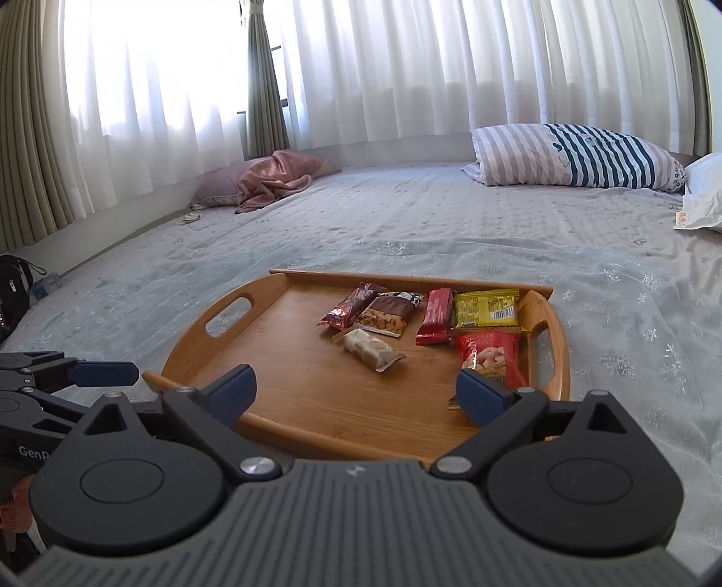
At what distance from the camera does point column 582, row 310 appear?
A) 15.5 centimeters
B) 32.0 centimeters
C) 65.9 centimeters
B) 32.0 centimeters
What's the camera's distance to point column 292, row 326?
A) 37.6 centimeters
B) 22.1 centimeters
A) 37.6 centimeters
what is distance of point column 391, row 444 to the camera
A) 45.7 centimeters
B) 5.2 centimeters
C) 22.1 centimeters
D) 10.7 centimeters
C) 22.1 centimeters
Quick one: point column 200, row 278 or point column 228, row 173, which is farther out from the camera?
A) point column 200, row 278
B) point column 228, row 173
B) point column 228, row 173
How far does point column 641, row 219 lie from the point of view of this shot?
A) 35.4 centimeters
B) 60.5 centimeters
B) 60.5 centimeters
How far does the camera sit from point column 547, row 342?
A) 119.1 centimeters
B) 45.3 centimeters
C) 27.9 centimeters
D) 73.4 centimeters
C) 27.9 centimeters
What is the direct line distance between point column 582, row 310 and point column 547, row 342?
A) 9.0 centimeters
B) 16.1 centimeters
A) 9.0 centimeters
